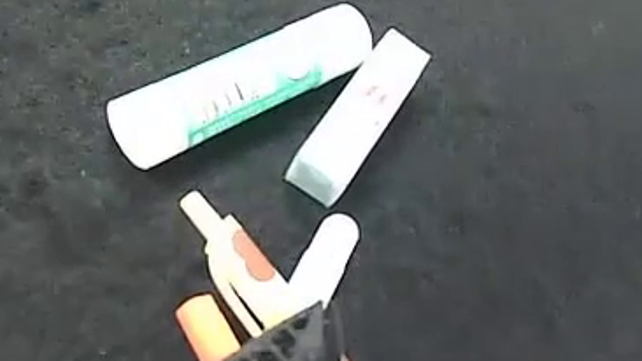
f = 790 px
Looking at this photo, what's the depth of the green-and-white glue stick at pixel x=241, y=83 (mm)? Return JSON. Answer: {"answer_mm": 226}
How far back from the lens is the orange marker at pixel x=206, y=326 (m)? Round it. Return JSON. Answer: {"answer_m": 0.20}
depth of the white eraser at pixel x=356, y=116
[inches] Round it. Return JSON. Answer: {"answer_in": 9}
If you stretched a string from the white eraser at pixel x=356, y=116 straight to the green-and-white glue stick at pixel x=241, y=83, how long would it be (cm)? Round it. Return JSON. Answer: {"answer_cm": 3}
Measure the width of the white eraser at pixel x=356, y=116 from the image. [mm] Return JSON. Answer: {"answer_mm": 16}
